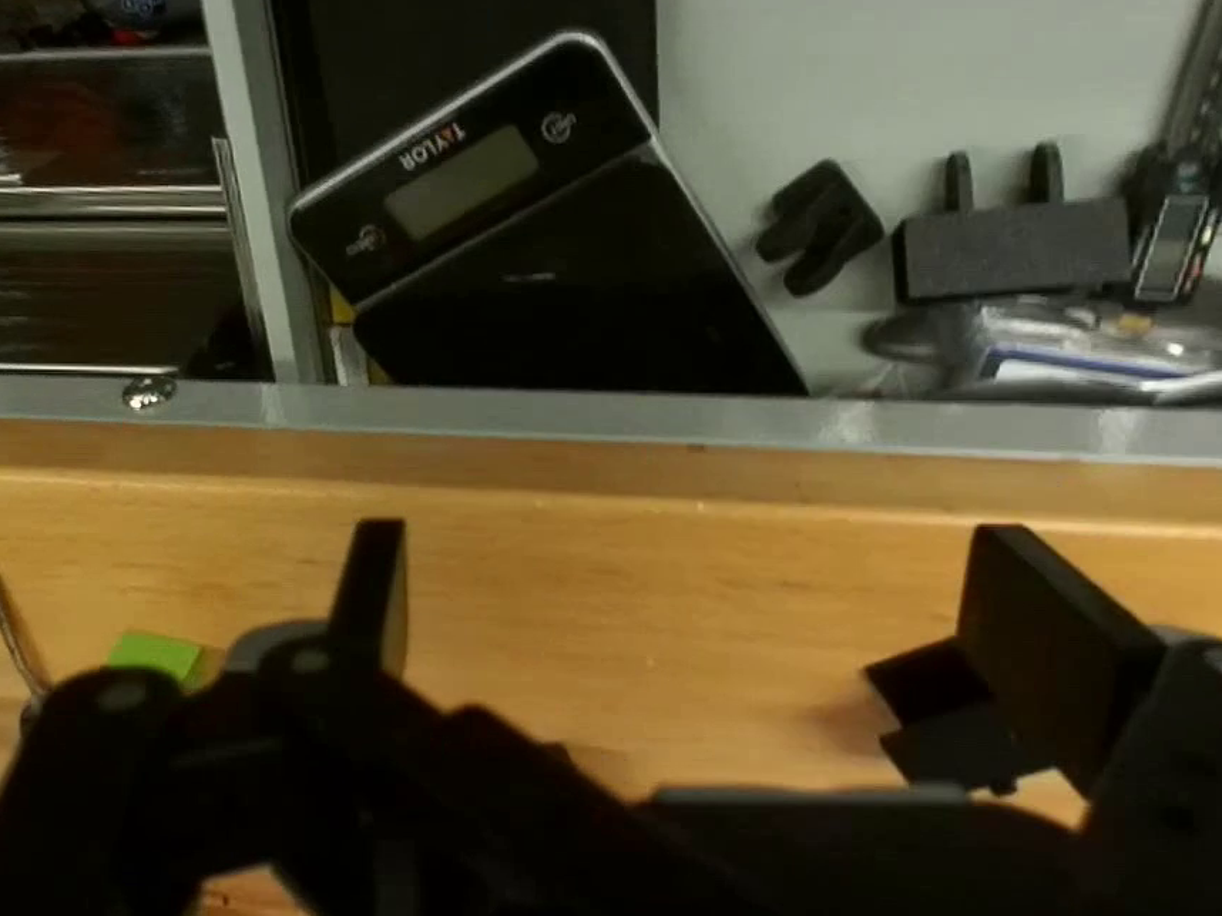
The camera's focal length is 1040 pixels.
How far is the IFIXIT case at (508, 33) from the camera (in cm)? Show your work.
Actual span ≈ 14.7 cm
Endpoints: (276, 40), (655, 29)
Span in the image = √((655 - 276)² + (40 - 29)²) = 379 px
Distance = focal length × actual span / span in the image = 1040 × 14.7 / 379 = 40.3 cm
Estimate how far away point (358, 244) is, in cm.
42.9
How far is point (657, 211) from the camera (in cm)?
40.3
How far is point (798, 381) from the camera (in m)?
0.441
